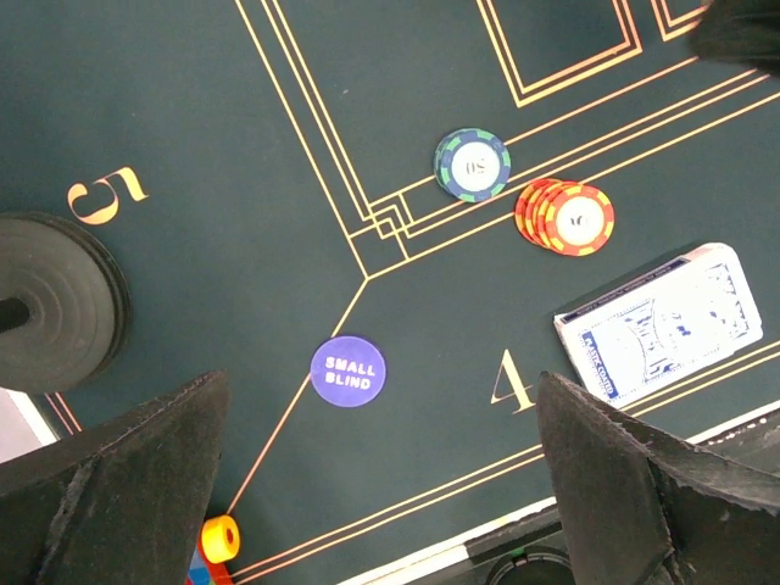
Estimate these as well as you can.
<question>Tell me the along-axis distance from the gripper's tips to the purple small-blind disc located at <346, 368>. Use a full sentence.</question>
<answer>Only counting the approach direction, the purple small-blind disc located at <346, 368> is forward of the fingertip plane by 10.6 cm.</answer>
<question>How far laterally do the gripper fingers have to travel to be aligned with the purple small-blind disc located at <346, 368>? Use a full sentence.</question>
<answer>The side-to-side move that centers the gripper on the purple small-blind disc located at <346, 368> is 3.2 cm to the left.</answer>
